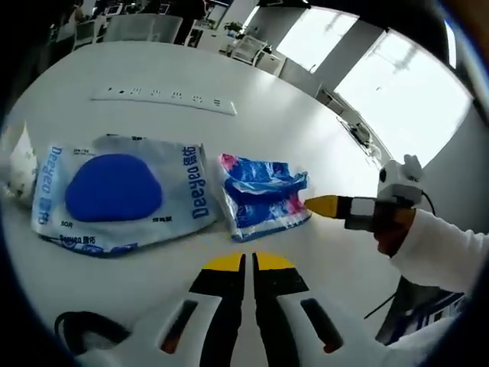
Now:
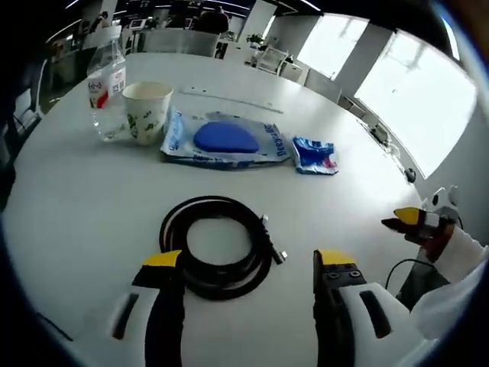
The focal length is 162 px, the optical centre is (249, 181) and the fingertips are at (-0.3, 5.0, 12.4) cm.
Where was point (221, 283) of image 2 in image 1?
out of view
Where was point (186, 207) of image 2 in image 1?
out of view
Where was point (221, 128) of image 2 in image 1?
[108, 168]
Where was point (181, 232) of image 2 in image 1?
out of view
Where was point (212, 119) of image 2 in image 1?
[102, 150]
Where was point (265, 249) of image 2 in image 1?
out of view
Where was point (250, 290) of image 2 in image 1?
out of view
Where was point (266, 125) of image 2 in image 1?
[186, 148]
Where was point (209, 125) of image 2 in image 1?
[92, 165]
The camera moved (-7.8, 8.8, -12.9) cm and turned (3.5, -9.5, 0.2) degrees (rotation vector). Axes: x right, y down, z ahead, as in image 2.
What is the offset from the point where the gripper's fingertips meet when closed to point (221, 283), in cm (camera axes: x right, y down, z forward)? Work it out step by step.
Same point in image 1: out of view, so can't triangulate
Estimated depth ~ 13.1 cm
Right of the camera ~ -2.6 cm
Down from the camera ~ 9.7 cm
From the fingertips = (right, down, depth) - fingertips = (-2.6, 9.7, 13.1) - (-0.3, 5.0, 12.4) = (-2.3, 4.7, 0.7) cm
Between the fingers? no
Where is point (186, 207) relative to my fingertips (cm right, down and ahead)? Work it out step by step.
Same point in image 1: out of view, so can't triangulate
Estimated depth ~ 16.1 cm
Right of the camera ~ -6.6 cm
Down from the camera ~ 2.8 cm
From the fingertips = (right, down, depth) - fingertips = (-6.6, 2.8, 16.1) - (-0.3, 5.0, 12.4) = (-6.3, -2.2, 3.7) cm
Between the fingers? no
